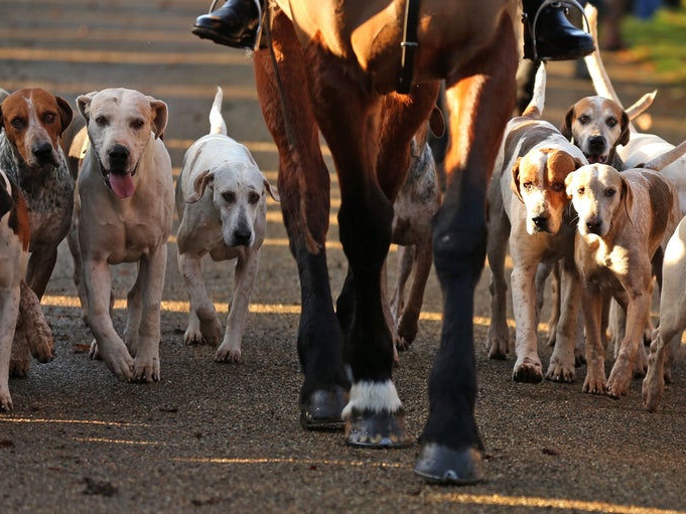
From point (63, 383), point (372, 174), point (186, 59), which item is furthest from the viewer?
point (186, 59)

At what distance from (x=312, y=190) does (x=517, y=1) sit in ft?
4.76

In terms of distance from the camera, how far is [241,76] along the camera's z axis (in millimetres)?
39659

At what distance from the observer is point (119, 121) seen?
14541mm

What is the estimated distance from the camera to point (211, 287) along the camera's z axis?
19517 mm

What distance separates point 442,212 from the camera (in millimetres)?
10945

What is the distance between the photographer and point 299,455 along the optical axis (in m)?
11.3

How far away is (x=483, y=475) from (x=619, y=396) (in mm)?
3767

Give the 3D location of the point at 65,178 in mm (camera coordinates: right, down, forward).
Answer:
(-1331, -378, 15237)

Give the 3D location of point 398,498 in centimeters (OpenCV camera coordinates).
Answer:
(18, 76, 1003)

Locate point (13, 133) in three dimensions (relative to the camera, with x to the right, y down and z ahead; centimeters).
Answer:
(-155, -58, 1496)

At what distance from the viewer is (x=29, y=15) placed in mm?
50915

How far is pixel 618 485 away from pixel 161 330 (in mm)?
6527

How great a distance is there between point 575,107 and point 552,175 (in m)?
3.07

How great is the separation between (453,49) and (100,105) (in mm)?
3973

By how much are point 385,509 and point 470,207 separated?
4.76ft

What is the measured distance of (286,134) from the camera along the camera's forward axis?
509 inches

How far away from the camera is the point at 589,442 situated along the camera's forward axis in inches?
483

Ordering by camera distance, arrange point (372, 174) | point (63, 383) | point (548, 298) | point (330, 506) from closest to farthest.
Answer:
1. point (330, 506)
2. point (372, 174)
3. point (63, 383)
4. point (548, 298)

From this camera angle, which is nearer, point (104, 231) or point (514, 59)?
point (514, 59)

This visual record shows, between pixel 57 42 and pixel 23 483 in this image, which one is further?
pixel 57 42

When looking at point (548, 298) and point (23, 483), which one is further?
point (548, 298)

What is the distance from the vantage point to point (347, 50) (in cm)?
1137
